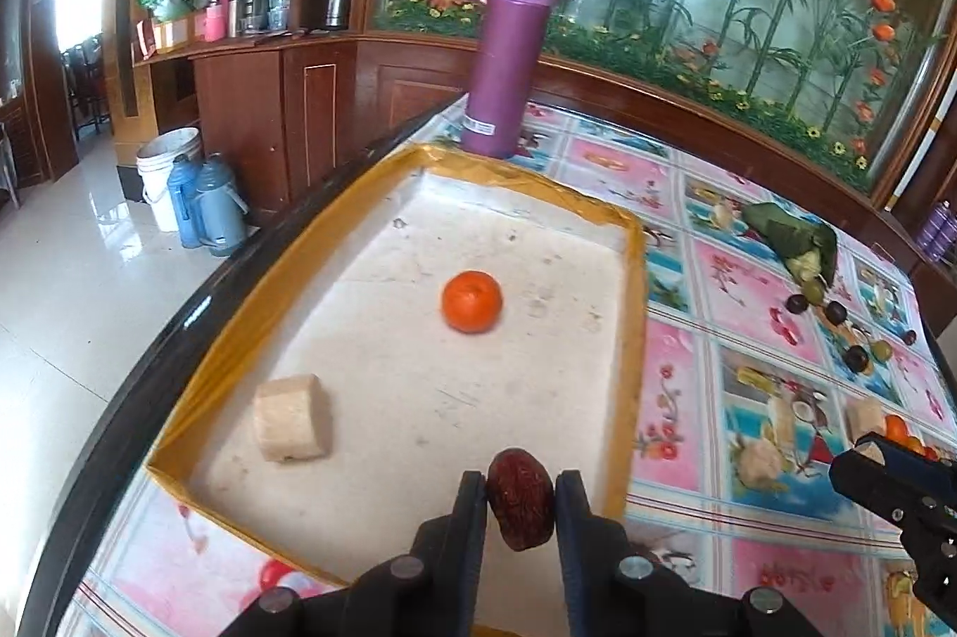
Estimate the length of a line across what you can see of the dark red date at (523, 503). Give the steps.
True span: about 3.0 cm
Opposite edges: (507, 448), (536, 547)
Span in pixels = sqrt((536 - 507)^2 + (547 - 448)^2) = 103 px
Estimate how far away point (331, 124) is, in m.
1.165
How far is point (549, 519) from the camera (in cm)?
11.3
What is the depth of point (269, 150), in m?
1.140
